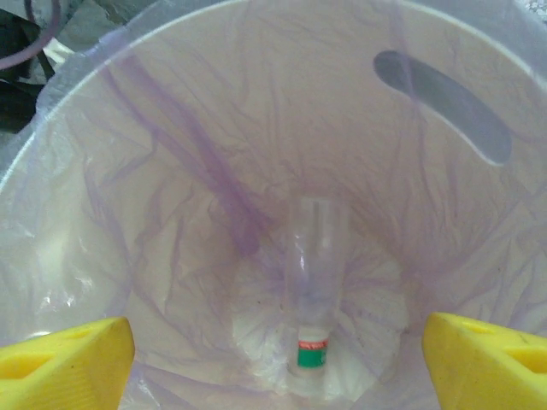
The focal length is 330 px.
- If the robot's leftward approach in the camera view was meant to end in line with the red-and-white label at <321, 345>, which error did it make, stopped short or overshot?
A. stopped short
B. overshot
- B. overshot
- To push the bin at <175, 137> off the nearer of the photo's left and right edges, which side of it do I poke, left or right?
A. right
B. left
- A. right
